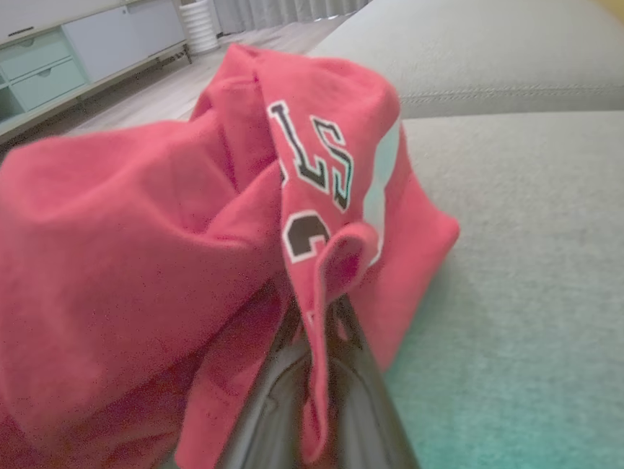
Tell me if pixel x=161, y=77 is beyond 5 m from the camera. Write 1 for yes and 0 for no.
0
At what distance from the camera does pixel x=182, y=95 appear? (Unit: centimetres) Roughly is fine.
I'd estimate 217 cm.
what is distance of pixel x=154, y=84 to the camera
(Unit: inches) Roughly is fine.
I'd estimate 101 in.
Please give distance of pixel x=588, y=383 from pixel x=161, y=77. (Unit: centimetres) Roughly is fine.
The distance is about 308 cm.
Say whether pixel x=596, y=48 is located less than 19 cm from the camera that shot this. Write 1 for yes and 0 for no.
0
